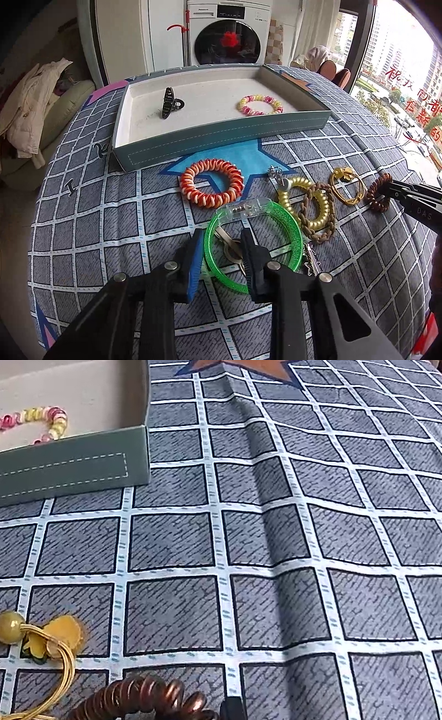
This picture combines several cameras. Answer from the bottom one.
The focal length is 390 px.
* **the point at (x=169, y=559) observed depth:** 17 cm
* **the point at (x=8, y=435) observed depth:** 24 cm
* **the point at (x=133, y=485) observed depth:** 20 cm
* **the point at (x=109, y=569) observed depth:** 17 cm
